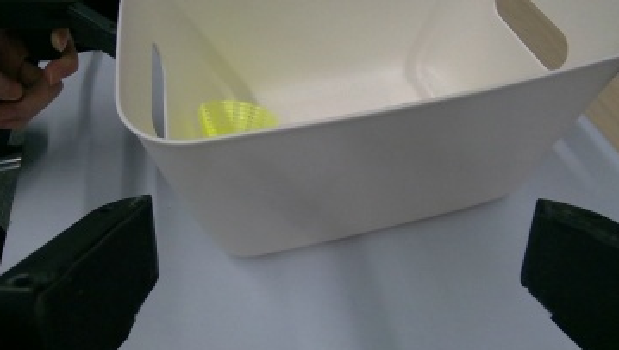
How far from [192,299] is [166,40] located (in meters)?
0.181

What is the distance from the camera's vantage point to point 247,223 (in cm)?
21.6

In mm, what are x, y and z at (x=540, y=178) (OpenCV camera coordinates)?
(187, 3, 305)

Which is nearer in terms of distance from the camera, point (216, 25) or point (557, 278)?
point (557, 278)

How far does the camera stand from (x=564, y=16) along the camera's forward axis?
229 millimetres

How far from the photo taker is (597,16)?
210 millimetres

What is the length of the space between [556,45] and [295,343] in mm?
380

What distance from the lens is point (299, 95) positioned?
0.357 metres

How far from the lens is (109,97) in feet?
1.200

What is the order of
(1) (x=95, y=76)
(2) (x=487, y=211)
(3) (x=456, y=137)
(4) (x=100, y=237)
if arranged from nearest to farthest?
(4) (x=100, y=237), (3) (x=456, y=137), (2) (x=487, y=211), (1) (x=95, y=76)

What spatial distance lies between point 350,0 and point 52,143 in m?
0.295

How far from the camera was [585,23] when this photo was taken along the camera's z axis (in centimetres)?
21.7

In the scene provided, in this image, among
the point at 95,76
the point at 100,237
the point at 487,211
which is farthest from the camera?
the point at 95,76

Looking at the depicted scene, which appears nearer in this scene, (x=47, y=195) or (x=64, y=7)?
(x=64, y=7)

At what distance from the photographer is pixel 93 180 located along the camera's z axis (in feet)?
1.027

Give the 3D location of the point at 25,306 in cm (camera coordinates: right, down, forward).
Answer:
(-4.1, 1.9, 5.3)

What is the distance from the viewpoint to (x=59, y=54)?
254 mm

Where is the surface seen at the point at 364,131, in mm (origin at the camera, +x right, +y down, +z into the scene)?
(24, -19, 163)

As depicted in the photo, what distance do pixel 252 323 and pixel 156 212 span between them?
4.68 inches

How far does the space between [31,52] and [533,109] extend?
31.0 cm

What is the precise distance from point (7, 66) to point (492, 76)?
357 millimetres

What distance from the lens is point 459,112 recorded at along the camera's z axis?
168mm
